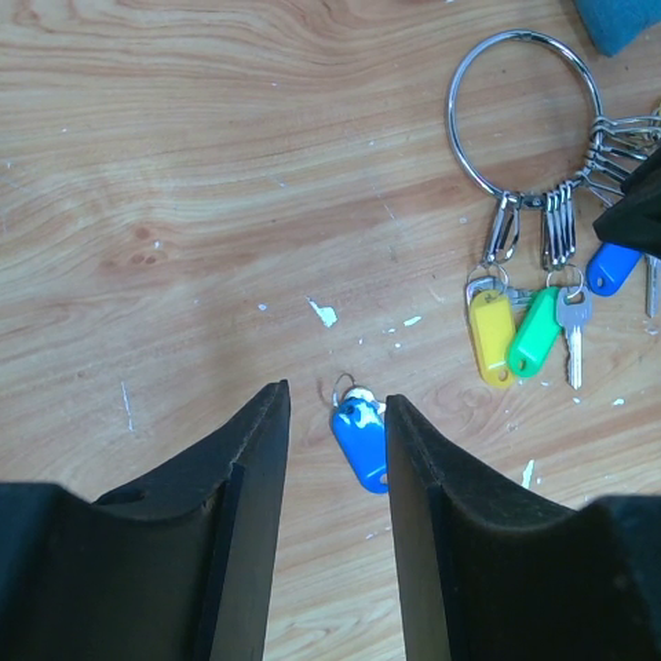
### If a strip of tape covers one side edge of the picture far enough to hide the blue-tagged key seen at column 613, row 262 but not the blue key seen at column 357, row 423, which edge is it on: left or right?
right

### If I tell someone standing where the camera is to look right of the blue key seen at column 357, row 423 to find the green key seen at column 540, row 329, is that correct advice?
yes

